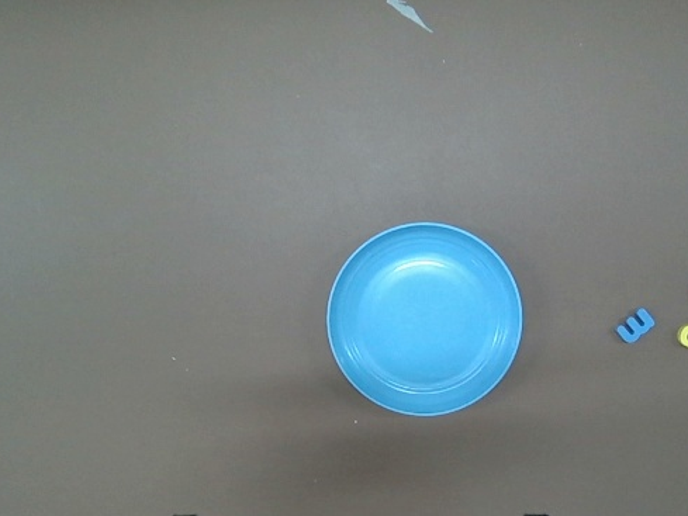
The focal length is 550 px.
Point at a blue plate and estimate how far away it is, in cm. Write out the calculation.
Location: (425, 300)
Opposite edges: (328, 319), (521, 319)
Size in the image = 521 − 328 = 193 px
Physical size ≈ 19.6 cm
Depth = focal length × physical size / size in the image = 550 × 19.6 / 193 = 55.9 cm
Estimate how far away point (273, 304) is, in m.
0.573
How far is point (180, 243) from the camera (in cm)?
56.4
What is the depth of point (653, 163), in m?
0.554
